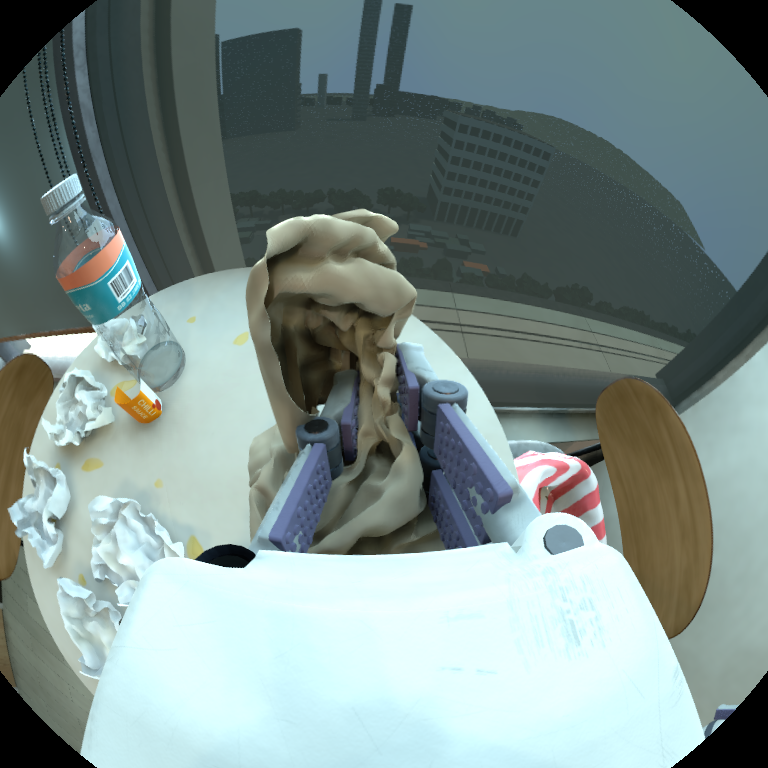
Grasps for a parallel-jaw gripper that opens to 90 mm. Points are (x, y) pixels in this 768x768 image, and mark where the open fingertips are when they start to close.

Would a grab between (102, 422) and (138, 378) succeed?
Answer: No

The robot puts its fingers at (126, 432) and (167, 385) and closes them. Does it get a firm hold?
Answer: Yes

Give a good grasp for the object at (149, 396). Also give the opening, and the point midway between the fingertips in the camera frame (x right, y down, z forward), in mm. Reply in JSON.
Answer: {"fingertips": [[128, 437], [173, 391]], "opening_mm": 68, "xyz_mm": [-228, 29, 216]}

